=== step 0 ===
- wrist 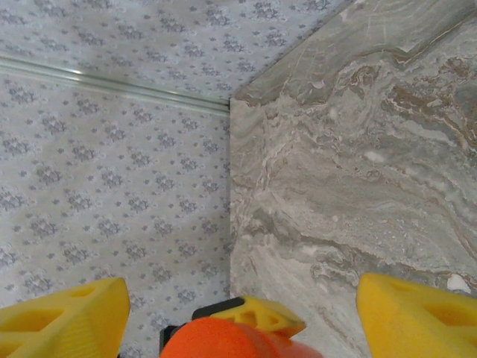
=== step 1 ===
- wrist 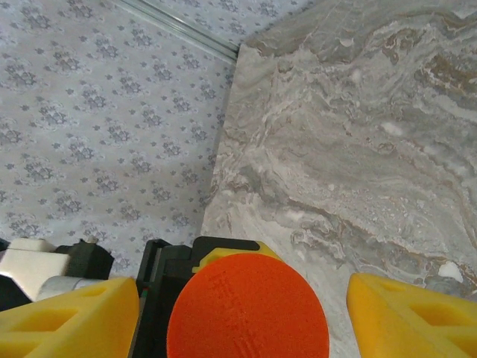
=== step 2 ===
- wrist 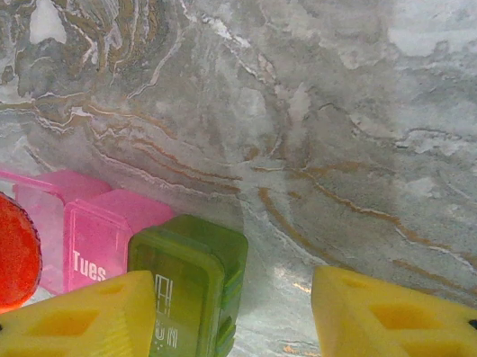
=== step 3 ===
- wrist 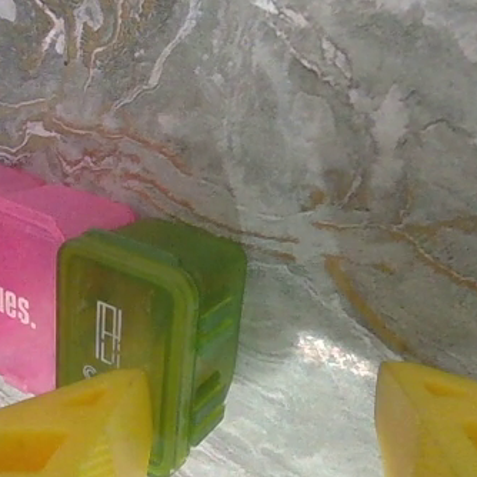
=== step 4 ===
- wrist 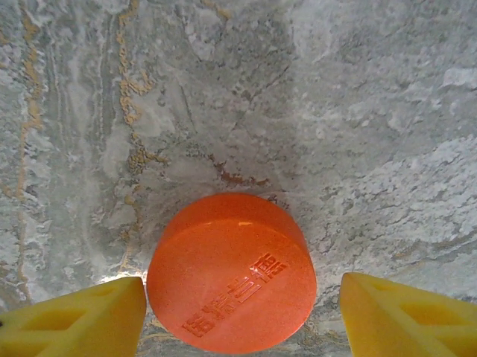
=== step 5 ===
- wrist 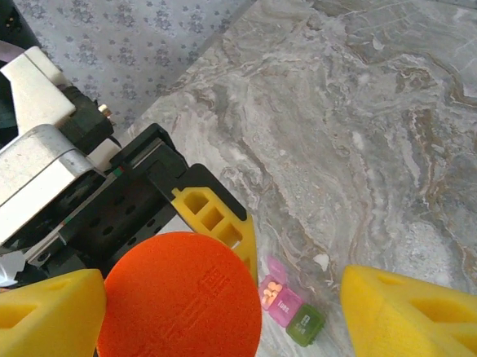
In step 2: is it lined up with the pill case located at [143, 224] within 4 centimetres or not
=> Yep
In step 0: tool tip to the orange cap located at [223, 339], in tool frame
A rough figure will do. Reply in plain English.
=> Move 1 centimetre left, 3 centimetres down and 1 centimetre forward.
